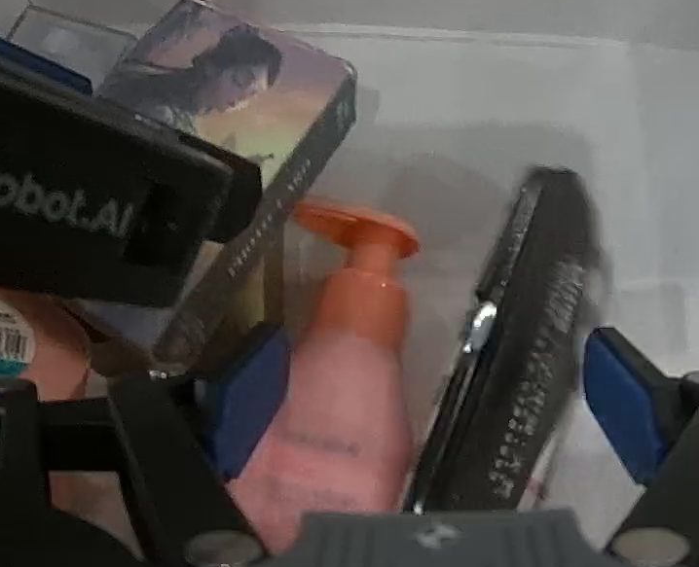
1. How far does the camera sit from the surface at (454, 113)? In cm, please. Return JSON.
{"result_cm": 24.8}
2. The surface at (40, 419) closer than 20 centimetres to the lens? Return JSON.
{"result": true}
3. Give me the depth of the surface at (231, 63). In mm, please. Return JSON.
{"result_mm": 179}
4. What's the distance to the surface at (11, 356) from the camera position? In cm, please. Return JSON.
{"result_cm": 15.5}
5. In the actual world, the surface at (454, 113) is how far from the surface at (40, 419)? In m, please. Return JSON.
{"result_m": 0.195}
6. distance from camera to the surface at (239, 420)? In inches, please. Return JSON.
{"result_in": 4.2}
